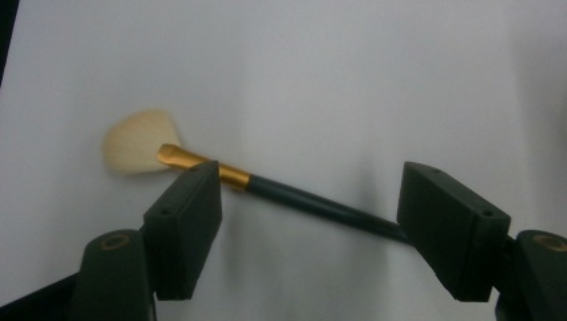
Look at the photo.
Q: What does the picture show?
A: A brush with a dark handle, a gold ferrule and cream bristles lies on a pale surface between two black gripper fingers.
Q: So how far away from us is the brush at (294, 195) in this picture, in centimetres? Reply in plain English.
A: Roughly 11.3 cm from the viewpoint.
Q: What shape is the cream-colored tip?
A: Rounded, like a fan
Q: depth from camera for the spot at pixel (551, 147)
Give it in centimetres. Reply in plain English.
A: The depth is 13.4 cm.
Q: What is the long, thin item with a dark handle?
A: It is a brush, likely for makeup.
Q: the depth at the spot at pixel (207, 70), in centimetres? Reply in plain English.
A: Depth: 12.7 cm.
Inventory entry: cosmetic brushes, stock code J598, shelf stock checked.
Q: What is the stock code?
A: J598
